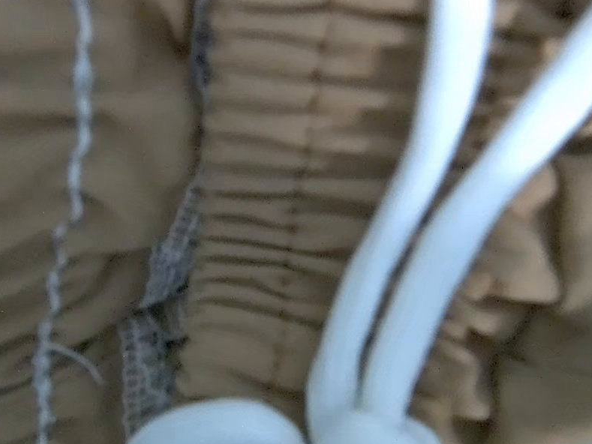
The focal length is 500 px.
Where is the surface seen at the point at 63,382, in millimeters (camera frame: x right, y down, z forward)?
(-36, 24, 72)

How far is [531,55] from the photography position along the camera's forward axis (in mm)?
71

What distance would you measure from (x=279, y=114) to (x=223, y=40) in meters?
0.011

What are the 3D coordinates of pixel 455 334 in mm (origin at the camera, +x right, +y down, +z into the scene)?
(25, 18, 85)

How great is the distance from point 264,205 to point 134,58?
0.083ft

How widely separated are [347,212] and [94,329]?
0.137ft

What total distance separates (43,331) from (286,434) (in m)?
0.040

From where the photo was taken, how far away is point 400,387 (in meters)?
0.078

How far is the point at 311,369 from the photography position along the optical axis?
0.259ft

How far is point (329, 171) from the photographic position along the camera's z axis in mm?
73

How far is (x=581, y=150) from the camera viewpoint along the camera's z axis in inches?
3.08

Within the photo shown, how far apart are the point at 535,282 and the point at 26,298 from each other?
0.252 ft

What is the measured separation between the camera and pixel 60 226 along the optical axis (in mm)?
66

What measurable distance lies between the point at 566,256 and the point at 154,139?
0.064 m

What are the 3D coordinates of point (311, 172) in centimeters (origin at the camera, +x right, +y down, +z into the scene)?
(0.1, -0.6, 7.3)

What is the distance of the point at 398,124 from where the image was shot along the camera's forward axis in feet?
0.237

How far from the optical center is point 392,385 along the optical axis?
0.078 meters

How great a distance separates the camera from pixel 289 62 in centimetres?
6.7
